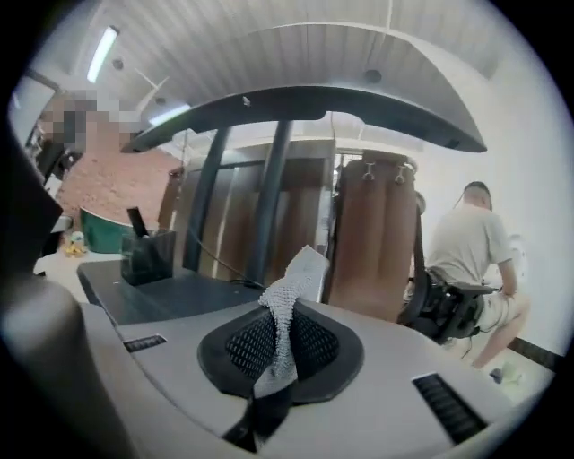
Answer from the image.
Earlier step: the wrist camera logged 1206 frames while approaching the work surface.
<question>Along the viewing direction, how far away is the surface at (296, 216)? Tell me briefly.</question>
<answer>40.7 centimeters, roughly.</answer>
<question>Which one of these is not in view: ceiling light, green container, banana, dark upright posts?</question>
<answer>Banana</answer>
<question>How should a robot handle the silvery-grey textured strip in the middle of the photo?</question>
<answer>Grip it gently near one end and lift it slowly, since it looks soft and flexible.</answer>
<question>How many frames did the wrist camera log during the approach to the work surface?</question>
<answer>1206 frames</answer>
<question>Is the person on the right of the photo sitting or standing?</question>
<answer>The person on the right is sitting.</answer>
